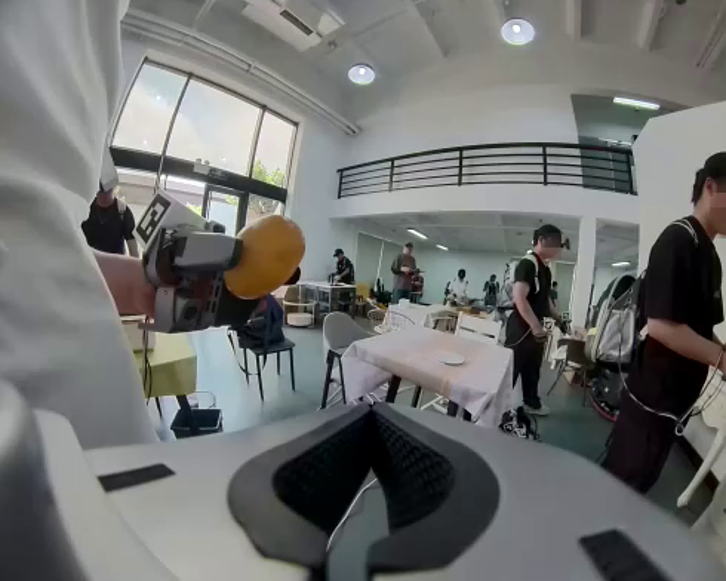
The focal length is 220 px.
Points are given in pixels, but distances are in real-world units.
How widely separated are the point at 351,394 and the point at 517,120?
16.629 feet

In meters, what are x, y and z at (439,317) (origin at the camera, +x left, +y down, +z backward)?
(-1.029, 0.370, -2.910)

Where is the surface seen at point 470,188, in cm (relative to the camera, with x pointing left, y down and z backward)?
(-192.8, -186.2, -362.5)

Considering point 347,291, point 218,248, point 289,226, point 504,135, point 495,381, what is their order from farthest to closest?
point 347,291
point 504,135
point 495,381
point 289,226
point 218,248

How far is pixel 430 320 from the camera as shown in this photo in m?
2.710

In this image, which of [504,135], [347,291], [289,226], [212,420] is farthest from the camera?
[347,291]

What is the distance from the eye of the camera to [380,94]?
4.775 metres

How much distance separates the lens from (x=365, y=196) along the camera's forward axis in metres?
5.108

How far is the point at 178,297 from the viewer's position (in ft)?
0.637

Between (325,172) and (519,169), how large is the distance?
14.323 feet

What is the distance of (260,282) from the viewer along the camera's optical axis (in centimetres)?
18.4

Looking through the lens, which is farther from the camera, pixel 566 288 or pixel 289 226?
pixel 566 288

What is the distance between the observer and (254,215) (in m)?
4.450

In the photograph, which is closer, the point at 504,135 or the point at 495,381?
the point at 495,381

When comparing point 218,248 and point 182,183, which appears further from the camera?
point 182,183

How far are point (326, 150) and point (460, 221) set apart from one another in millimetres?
3763

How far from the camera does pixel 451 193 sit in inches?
151.74

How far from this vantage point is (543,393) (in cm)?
194.3

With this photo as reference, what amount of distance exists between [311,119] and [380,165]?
6.815ft

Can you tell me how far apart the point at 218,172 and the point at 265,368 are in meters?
3.712

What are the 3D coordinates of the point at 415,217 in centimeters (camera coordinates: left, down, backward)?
(-123.5, -175.1, -510.5)

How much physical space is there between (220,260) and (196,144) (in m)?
4.982

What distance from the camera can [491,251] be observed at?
611.2 centimetres
